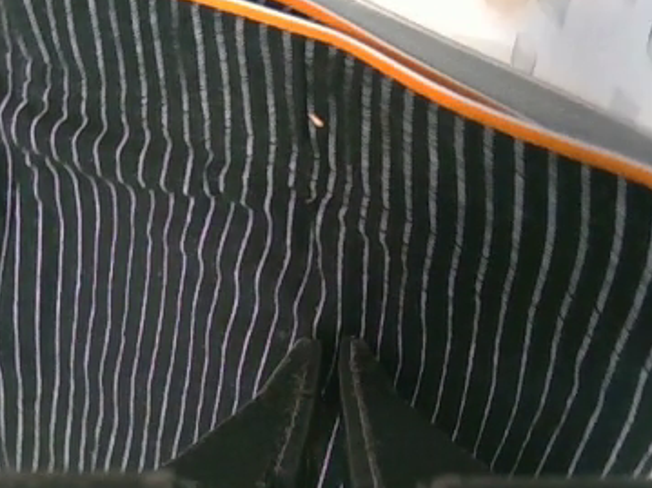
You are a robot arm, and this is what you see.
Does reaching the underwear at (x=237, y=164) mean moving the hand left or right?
left

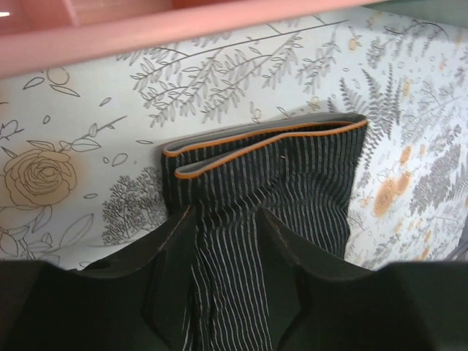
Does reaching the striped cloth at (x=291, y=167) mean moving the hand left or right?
right

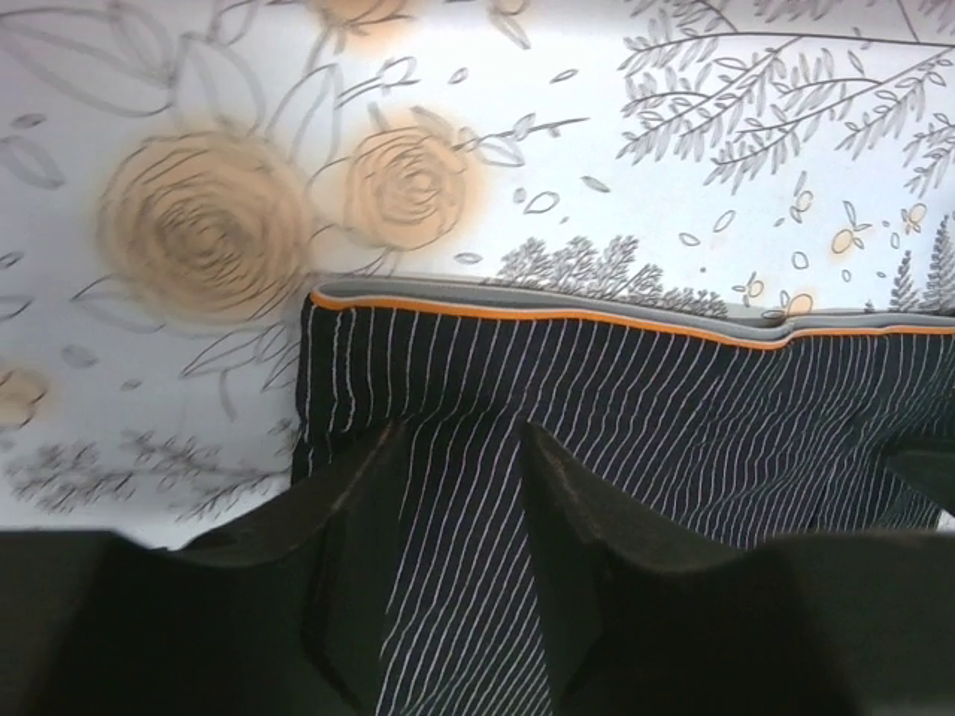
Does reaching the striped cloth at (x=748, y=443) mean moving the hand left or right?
right

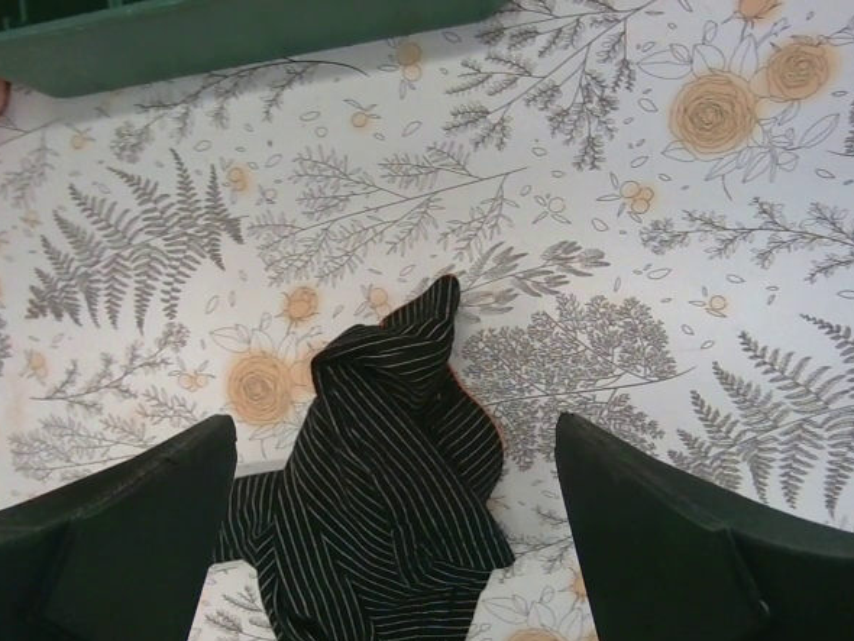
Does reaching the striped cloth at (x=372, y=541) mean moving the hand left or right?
left

